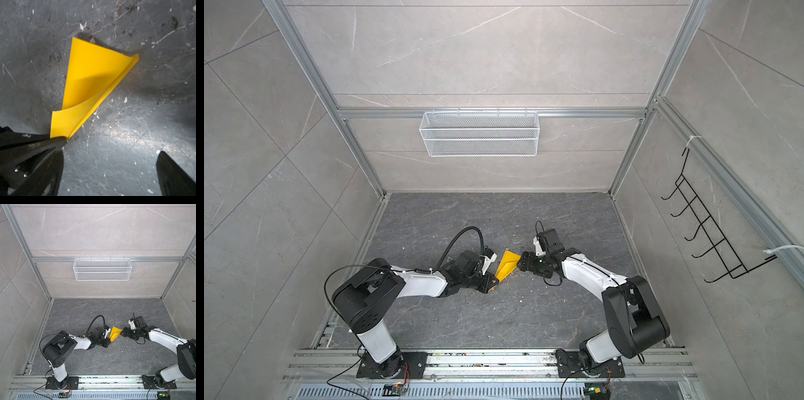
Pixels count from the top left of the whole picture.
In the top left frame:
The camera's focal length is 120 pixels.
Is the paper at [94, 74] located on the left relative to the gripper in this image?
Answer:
yep
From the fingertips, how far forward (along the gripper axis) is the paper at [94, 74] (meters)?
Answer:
0.087 m in the pointing direction.
